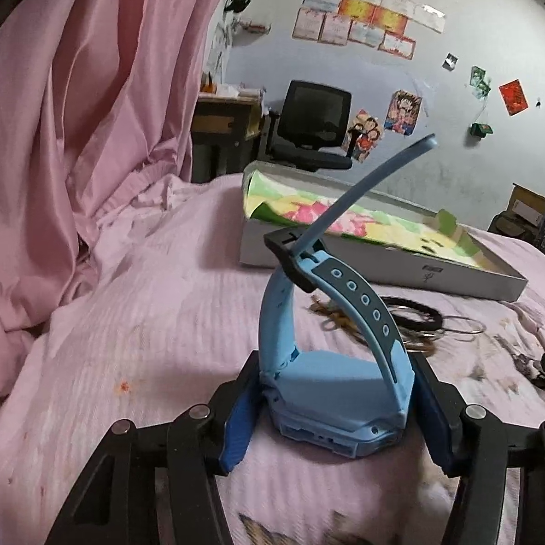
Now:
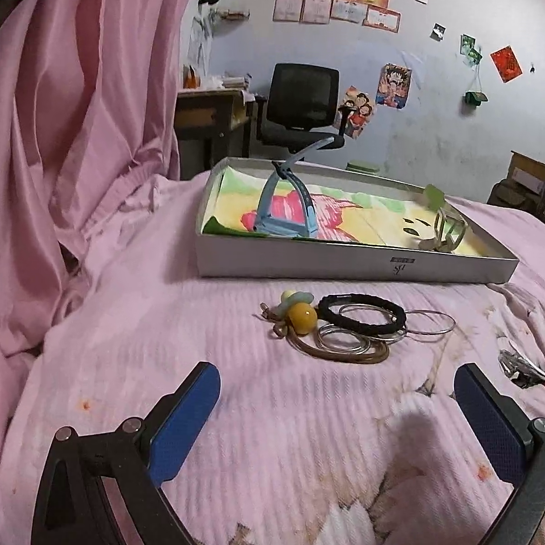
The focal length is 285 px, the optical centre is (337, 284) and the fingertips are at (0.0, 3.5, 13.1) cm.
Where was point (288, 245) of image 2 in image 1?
[334, 244]
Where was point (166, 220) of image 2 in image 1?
[197, 211]
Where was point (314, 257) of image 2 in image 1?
[358, 257]
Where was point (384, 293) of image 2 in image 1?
[417, 298]
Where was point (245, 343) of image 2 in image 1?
[302, 332]
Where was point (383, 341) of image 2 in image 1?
[427, 337]
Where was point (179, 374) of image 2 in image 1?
[233, 359]
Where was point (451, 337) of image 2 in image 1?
[480, 340]
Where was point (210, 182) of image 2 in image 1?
[245, 180]
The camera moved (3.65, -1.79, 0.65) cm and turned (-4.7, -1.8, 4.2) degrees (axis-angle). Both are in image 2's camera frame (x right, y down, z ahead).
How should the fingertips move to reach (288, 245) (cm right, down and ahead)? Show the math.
Match in image 1: (334, 244)
Lens distortion: small
With the camera's turn undone = (334, 244) rotated by (4.7, 1.8, -4.2) degrees = (339, 220)
Disparity in x = 339 − 288 = 51 px
Pixels from centre = 339 − 337 = 2 px
Depth = (focal length × move right − pixels from centre × move ahead) ÷ disparity = (285 × 3.65 − 2 × 0.65) ÷ 51 = (1040.25 − 1.3) ÷ 51 = 1038.95 ÷ 51 = 20.4 cm
Right of the camera = (x − centre x) × depth ÷ focal length = (288 − 337) × 20.4 ÷ 285 = -3.5 cm
Down from the camera = (y − centre y) × depth ÷ focal length = (245 − 284) × 20.4 ÷ 285 = -2.8 cm
Offset = (right, down, depth) − fingertips = (-3.5, -2.8, 20.4) − (0.0, 3.5, 13.1) = (-3.5, -6.3, 7.3) cm
Between the fingers? no
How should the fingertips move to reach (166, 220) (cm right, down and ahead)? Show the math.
Match in image 1: (197, 211)
Lens distortion: too large to triangulate
Depth by eye ≈ 25.9 cm
Right of the camera ≈ -18.4 cm
Down from the camera ≈ -6.8 cm
Offset = (right, down, depth) − fingertips = (-18.4, -6.8, 25.9) − (0.0, 3.5, 13.1) = (-18.4, -10.3, 12.8) cm
Between the fingers? no
